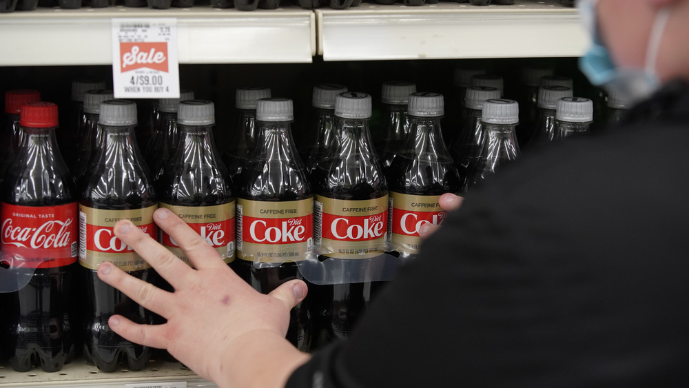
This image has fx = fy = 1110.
Whats the length of the coca-cola bottle at x=100, y=242
Approx. 23.0 cm
The mask ear loop at x=656, y=38 or the coca-cola bottle at x=100, y=242: which one is farther away from the camera?
The coca-cola bottle
To pick up the coca-cola bottle at x=100, y=242, how wide is it across?
Approx. 6.5 cm
How wide is the sale tag at x=145, y=58 from the gripper's point of view?
Approx. 5.0 cm
